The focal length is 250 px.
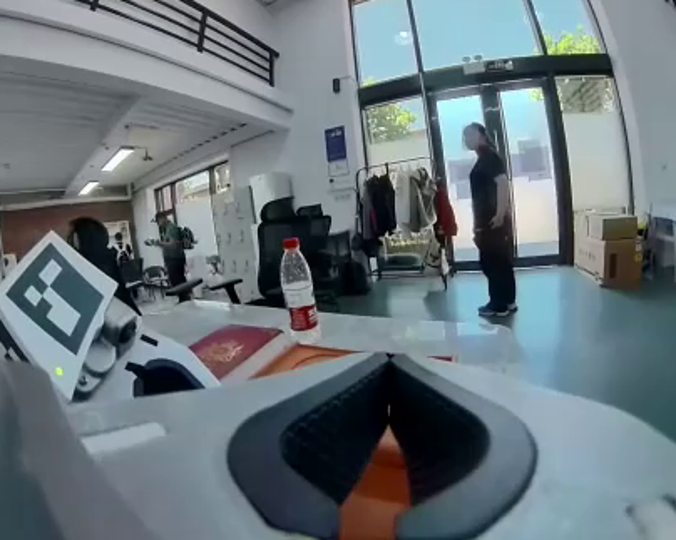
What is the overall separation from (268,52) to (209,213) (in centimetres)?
304.3

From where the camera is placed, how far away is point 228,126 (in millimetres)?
3627

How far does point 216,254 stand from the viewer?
4.862 meters

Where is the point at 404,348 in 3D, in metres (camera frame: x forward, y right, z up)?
(0.477, 0.123, -0.156)

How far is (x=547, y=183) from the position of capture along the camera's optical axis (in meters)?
2.224

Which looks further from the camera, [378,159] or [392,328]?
[378,159]

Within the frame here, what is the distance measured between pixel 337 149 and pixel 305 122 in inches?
26.60

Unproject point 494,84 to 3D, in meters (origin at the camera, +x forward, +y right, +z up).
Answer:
(2.169, 1.830, 2.259)

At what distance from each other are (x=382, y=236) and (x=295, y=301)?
2.520 metres

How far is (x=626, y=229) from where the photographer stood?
1406mm

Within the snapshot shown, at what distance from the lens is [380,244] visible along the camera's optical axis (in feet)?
10.284

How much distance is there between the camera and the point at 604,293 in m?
1.524

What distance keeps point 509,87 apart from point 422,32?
1446 mm

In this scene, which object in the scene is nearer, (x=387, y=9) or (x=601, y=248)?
(x=601, y=248)

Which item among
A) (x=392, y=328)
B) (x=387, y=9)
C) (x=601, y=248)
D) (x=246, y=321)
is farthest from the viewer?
(x=387, y=9)

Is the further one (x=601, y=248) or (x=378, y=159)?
(x=378, y=159)

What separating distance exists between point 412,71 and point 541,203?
7.988ft

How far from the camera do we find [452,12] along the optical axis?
2.104m

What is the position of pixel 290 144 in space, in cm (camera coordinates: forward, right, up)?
(342.5, -74.7, 178.2)

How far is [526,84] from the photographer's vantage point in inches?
78.40

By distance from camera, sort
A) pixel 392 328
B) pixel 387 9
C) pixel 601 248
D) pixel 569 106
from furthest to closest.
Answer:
1. pixel 387 9
2. pixel 569 106
3. pixel 601 248
4. pixel 392 328

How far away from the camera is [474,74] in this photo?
2231 mm

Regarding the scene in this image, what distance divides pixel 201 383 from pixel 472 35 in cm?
403.2
